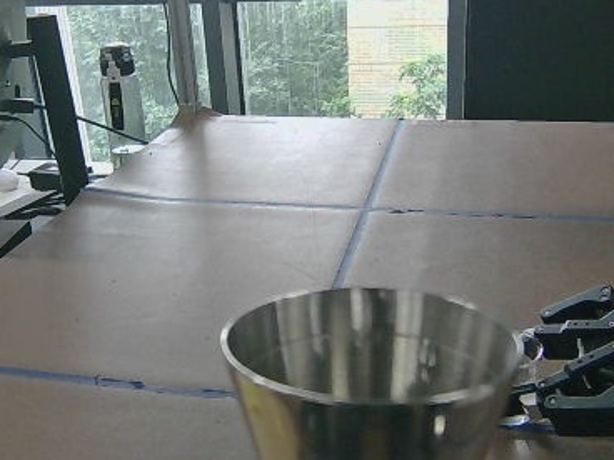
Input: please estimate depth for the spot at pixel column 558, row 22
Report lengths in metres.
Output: 1.558
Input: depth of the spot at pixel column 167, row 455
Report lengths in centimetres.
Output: 58.4
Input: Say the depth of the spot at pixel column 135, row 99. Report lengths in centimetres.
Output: 139.1
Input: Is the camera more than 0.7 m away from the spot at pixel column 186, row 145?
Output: yep
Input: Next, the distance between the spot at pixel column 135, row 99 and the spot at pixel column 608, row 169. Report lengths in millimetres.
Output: 806
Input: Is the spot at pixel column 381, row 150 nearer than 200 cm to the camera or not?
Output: yep
